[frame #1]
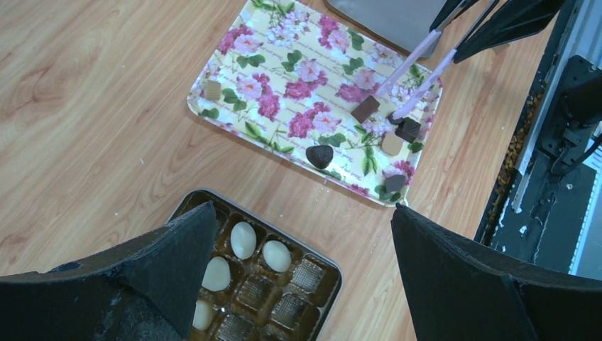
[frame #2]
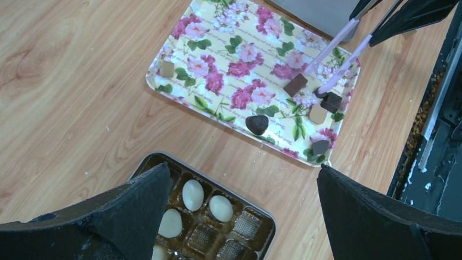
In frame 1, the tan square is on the right.
